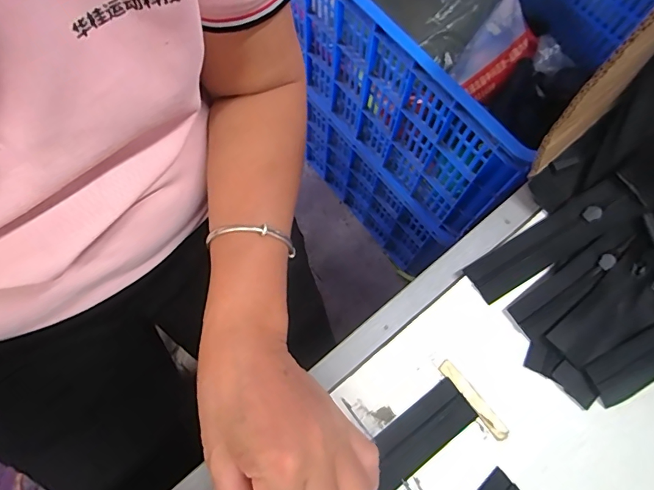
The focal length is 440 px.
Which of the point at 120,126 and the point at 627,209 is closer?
the point at 120,126

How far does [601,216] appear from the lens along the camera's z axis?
0.322m

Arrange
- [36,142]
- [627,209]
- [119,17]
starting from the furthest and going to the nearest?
[627,209] → [36,142] → [119,17]

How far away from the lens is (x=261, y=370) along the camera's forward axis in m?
0.249

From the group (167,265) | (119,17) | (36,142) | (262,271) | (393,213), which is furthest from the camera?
(393,213)

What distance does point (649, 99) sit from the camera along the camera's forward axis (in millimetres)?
351

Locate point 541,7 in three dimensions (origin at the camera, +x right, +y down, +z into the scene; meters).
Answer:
(0.399, -0.443, 0.816)

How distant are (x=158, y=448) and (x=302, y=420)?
0.297m

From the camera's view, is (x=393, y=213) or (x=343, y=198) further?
(x=343, y=198)

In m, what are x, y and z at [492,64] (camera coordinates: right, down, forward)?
(0.299, -0.327, 0.795)

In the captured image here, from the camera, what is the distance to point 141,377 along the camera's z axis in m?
0.479

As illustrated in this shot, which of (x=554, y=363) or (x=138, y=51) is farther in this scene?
(x=554, y=363)

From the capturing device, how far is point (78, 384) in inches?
17.69

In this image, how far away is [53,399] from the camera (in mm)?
432

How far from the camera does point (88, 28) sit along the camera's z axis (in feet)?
0.643

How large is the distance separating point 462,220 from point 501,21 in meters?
0.366

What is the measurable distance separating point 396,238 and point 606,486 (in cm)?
75.1

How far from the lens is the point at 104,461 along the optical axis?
431 millimetres

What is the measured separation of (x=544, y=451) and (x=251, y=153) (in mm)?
284

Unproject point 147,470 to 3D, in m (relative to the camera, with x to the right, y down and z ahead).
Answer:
(-0.181, 0.227, 0.442)

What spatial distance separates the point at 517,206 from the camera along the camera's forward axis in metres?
0.350

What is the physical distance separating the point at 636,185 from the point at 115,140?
1.155 feet

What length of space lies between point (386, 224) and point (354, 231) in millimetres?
137
